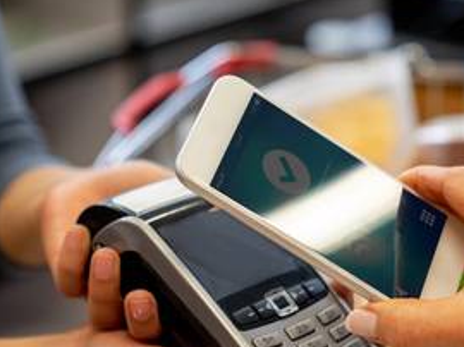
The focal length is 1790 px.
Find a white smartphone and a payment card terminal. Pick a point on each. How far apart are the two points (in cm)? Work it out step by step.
White smartphone: at (318, 200), depth ≈ 80.0 cm
Payment card terminal: at (248, 316), depth ≈ 80.1 cm
Difference in the image plane ≈ 6.1 cm
Depth difference = 80.1 - 80.0 = 0.1 cm
Distance = sqrt(difference in the image plane^2 + depth difference^2) = sqrt(6.1^2 + 0.1^2) = 6.1 cm
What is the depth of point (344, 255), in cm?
79.0
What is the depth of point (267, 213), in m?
0.774
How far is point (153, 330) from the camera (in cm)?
82.7
